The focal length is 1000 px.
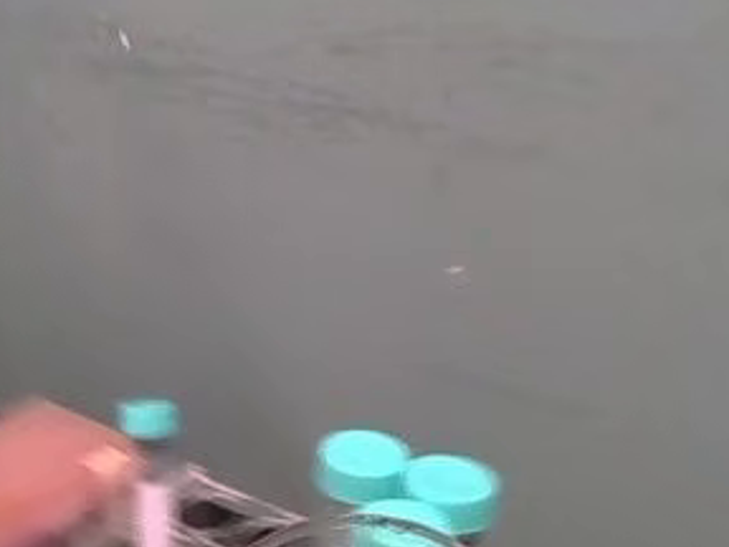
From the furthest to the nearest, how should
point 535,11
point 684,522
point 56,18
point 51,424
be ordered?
point 56,18
point 684,522
point 535,11
point 51,424

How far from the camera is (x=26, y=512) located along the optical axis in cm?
44.3

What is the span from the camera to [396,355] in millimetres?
808

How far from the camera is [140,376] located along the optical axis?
3.164ft

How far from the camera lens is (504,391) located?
0.770 meters

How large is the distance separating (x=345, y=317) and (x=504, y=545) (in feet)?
0.735

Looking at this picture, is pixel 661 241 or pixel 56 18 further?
pixel 56 18

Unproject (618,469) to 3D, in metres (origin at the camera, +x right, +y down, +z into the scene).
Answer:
(0.184, 0.144, 0.745)

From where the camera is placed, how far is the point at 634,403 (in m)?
0.723

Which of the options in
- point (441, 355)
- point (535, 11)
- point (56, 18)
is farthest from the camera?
point (56, 18)

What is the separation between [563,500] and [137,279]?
1.407 ft

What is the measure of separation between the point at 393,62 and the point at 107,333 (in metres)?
0.423

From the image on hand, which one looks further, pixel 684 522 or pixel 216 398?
pixel 216 398

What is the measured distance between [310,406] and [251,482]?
119 millimetres

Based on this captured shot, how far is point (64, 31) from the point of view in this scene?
34.60 inches

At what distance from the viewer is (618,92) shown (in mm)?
662

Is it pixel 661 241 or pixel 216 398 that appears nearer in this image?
pixel 661 241

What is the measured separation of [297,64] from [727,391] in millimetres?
390

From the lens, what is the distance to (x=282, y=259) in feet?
2.743

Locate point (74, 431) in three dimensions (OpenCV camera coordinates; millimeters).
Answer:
(-151, 82, 509)

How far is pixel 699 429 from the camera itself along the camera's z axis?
0.705 meters

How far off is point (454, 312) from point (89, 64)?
39.6 cm

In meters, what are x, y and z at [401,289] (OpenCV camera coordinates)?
(0.027, 0.013, 0.788)
